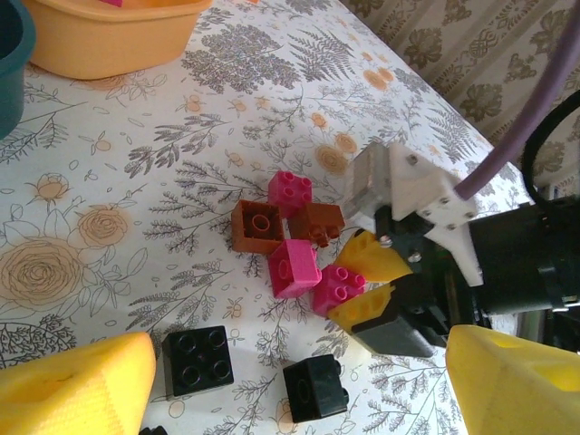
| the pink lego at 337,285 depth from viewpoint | 24.5 cm. |
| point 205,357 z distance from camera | 18.6 cm. |
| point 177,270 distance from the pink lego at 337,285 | 10.7 cm. |
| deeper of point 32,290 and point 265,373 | Point 265,373. |
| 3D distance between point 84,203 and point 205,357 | 12.2 cm. |
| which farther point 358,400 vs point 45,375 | Point 358,400. |
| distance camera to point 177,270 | 22.5 cm. |
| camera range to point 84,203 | 21.9 cm. |
